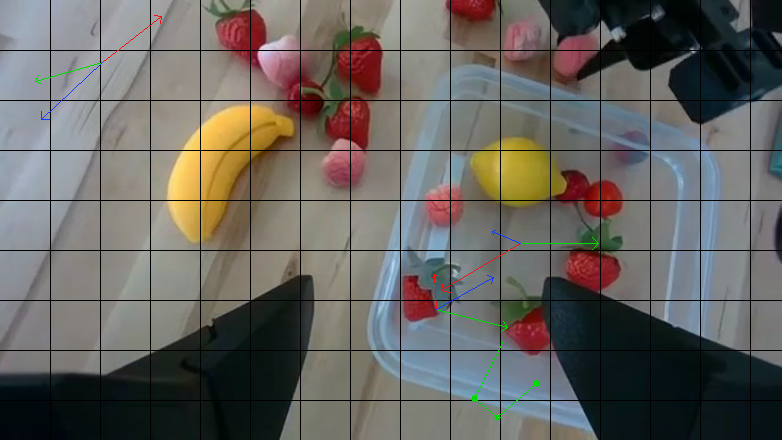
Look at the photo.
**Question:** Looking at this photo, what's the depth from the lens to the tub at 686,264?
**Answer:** 28.2 cm.

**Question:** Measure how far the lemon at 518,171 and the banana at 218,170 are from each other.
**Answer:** 17.9 cm.

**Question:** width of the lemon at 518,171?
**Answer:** 4.7 cm.

